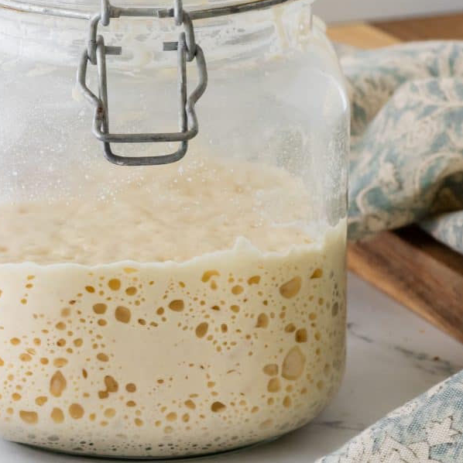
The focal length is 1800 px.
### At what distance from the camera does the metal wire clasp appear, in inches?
18.9 inches.

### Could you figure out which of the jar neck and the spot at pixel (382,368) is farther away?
The spot at pixel (382,368).

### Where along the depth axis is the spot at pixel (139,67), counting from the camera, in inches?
20.1 inches.

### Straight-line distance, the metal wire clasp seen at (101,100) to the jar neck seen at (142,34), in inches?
1.4 inches.

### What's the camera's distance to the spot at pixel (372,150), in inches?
25.6 inches.

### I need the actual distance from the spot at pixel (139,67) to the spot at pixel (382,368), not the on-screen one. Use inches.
5.9 inches.

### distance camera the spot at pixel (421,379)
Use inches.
23.0 inches.

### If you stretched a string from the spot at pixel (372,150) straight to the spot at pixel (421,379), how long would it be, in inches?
4.0 inches.

